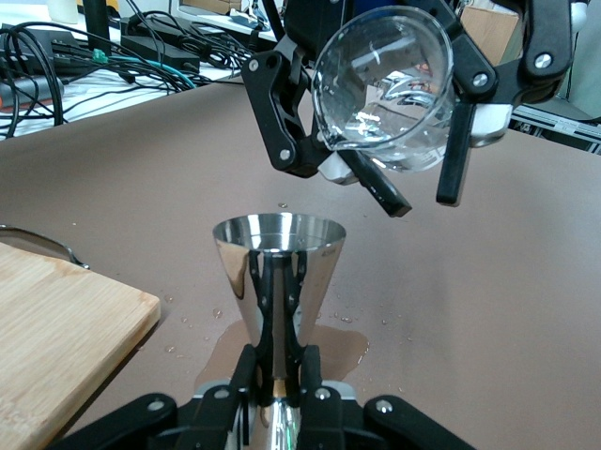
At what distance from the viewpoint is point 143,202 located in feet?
1.185

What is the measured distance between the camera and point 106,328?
0.215 meters

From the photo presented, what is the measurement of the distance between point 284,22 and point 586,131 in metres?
1.783

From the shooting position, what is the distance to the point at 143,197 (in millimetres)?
369

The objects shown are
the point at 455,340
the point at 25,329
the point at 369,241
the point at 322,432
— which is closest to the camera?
the point at 322,432

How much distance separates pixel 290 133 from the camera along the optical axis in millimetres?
202

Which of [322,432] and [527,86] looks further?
[527,86]

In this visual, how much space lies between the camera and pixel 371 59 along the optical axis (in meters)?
0.162

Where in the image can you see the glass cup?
(385, 89)

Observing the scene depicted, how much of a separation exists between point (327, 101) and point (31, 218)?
0.925ft

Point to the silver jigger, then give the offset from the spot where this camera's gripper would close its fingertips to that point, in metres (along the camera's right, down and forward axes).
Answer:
(279, 272), offset (0.003, -0.049, -0.054)

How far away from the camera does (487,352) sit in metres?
0.290

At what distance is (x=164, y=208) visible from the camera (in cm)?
36.0

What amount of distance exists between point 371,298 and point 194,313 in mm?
147

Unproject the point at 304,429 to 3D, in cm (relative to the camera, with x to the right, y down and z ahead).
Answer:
(0.0, 5.2, 9.3)

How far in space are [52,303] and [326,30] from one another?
224 millimetres

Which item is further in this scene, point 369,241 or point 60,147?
point 60,147

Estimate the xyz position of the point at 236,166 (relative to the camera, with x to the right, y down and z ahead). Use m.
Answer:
(-0.088, -0.081, 0.473)

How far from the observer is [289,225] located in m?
0.145
